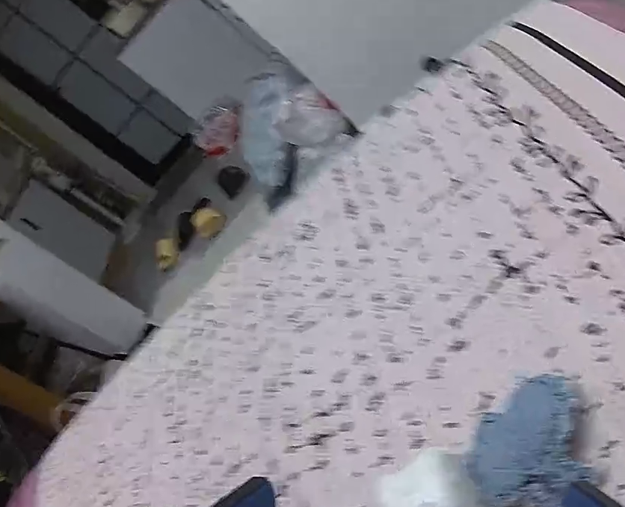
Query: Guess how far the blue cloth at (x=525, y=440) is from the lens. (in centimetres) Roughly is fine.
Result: I'd say 21 cm.
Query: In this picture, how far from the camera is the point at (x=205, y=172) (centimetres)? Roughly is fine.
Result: 270 cm or so.
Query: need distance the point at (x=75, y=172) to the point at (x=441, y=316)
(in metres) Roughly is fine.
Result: 3.25 m
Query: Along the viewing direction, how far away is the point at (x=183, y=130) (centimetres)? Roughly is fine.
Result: The depth is 327 cm.
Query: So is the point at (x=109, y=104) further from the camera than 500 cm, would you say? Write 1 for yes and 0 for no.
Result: 0
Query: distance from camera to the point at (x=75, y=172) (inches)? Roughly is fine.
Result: It's 123 in away.
